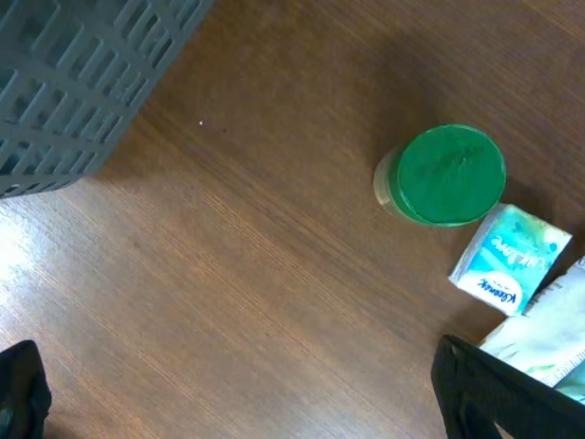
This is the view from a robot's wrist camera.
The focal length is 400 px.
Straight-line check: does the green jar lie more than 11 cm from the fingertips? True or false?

True

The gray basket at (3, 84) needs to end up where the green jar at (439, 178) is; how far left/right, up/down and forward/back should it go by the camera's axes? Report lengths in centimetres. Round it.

Right 24 cm / down 4 cm / forward 6 cm

